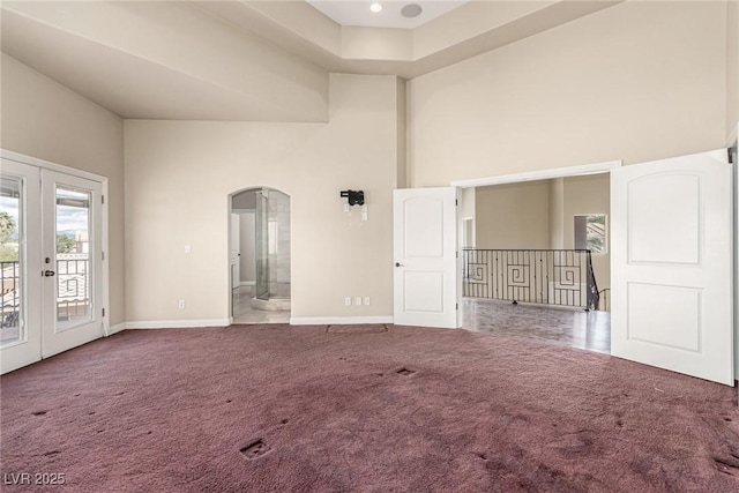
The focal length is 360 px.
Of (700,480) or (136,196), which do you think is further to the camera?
(136,196)

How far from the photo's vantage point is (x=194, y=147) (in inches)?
211

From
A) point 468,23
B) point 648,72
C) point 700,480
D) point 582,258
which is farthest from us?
point 582,258

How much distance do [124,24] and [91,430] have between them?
3.52m

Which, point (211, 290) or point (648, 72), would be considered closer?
point (648, 72)

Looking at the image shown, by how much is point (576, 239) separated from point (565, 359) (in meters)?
7.52

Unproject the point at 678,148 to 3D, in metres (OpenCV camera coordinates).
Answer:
(3.10, -0.98, 3.57)

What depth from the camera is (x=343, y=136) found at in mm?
5473

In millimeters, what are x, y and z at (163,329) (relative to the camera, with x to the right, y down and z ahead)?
(-3003, 1211, 5188)

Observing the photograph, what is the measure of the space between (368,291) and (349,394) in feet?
8.71

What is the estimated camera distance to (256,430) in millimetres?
2375

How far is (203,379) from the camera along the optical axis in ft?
10.8

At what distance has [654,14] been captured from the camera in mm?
3686

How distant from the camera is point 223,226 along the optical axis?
5.43 m

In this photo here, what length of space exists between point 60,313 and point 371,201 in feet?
13.6

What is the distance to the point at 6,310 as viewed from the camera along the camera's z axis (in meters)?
3.48

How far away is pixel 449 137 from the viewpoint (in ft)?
17.3

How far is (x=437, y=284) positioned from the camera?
5262 millimetres

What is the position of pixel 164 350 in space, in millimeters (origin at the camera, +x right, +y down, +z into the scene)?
(-2411, 1222, 4188)

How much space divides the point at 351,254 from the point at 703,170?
4.10 m

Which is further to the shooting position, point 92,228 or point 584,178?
point 584,178

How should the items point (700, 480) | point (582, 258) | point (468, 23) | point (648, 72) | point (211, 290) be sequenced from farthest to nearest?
1. point (582, 258)
2. point (211, 290)
3. point (468, 23)
4. point (648, 72)
5. point (700, 480)

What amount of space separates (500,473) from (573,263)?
888cm
